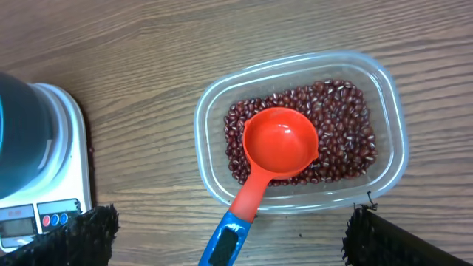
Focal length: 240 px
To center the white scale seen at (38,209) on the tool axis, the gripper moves 25.7 cm to the left and 14.9 cm down.
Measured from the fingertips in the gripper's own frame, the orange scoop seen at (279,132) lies 4.0 cm to the right, 2.1 cm down and 12.9 cm forward.
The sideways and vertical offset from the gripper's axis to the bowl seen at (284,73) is 4.1 cm to the right and 3.3 cm up.
